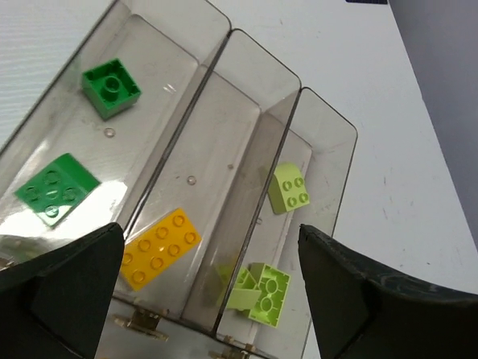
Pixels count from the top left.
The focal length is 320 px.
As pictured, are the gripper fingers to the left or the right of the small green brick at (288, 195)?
Left.
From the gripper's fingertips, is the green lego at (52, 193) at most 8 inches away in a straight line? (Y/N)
Y.
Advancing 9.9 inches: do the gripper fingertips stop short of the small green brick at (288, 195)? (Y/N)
N.
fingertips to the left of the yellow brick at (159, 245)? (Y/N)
N.
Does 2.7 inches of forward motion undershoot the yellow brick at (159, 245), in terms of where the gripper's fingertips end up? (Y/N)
N.
